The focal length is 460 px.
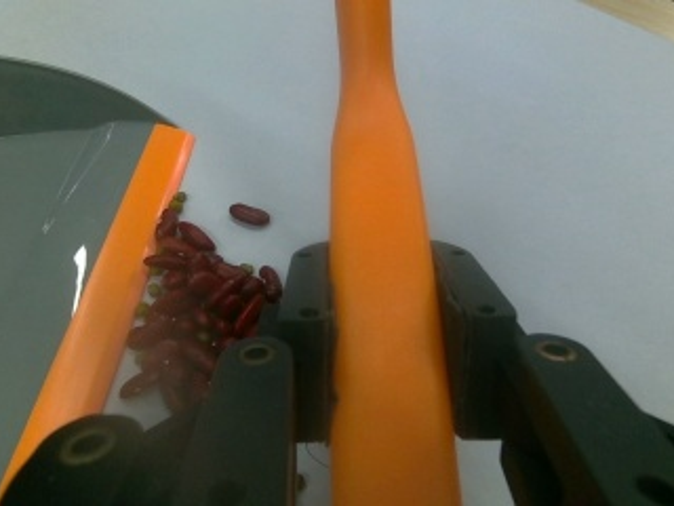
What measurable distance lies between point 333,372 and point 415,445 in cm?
1.8

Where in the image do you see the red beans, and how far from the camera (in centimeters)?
[194, 306], 15.1 centimeters

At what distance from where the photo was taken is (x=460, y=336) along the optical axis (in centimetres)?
7.7

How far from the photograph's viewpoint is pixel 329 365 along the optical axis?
0.259 ft

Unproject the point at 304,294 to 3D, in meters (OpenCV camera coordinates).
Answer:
(-0.006, 0.008, 0.086)

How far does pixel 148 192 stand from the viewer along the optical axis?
0.183 meters

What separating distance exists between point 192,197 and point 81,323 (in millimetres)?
63

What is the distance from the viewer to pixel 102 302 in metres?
0.157

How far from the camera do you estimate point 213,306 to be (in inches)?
5.93

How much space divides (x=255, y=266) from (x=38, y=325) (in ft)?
0.244

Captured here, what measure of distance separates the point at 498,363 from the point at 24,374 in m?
0.144

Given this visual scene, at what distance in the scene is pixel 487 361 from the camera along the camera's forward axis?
0.076 m

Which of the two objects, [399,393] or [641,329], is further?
[641,329]

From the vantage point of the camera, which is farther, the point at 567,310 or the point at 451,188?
the point at 451,188

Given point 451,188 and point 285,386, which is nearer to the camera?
point 285,386

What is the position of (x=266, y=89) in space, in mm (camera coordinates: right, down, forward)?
(-35, -80, 225)

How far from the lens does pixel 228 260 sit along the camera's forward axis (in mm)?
171

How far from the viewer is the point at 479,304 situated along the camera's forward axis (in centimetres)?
7.8

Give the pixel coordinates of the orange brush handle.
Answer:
(375, 262)
